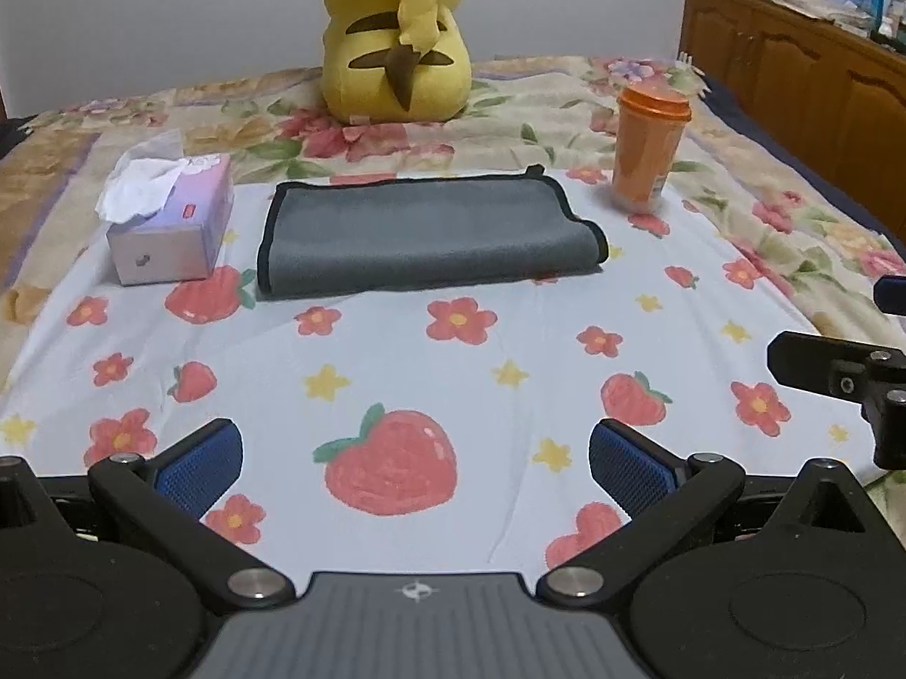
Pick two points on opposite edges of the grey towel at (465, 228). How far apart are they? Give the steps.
Real size ≈ 30.2 cm
Edges: (260, 242), (591, 221)
Apparent size = sqrt((591 - 260)^2 + (242 - 221)^2) = 332 px
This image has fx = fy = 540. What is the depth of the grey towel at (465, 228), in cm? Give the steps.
Depth = focal length * real size / apparent size = 540 * 30.2 / 332 = 49.1 cm
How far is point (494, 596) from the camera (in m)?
0.058
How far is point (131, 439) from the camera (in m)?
0.305
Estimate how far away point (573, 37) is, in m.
1.739
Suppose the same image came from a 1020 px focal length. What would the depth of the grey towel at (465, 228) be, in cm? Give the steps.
Depth = focal length * real size / apparent size = 1020 * 30.2 / 332 = 92.8 cm
